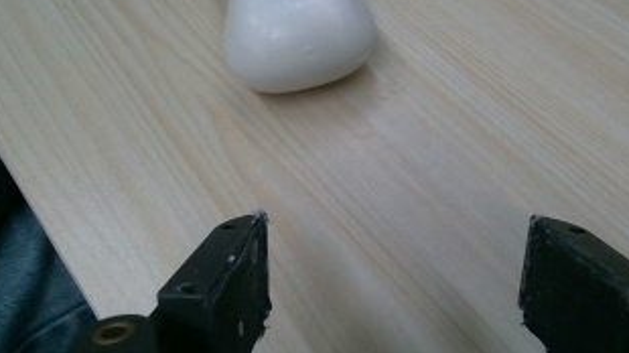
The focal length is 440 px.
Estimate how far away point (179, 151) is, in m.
0.155
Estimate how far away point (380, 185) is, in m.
0.146
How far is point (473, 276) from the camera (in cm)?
13.4
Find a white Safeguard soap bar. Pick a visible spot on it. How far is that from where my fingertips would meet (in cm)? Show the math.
Where the fingertips would meet: pixel (387, 236), depth: about 11.2 cm
White Safeguard soap bar: pixel (301, 29), depth: about 13.7 cm
Ahead = object depth - fingertip depth = 13.7 - 11.2 = 2.5 cm
Right of the fingertips: about -2.5 cm
Down from the fingertips: about -6.3 cm
Distance = sqrt(ahead^2 + right^2 + down^2) = sqrt(2.5^2 + (-2.5)^2 + (-6.3)^2) = 7.2 cm
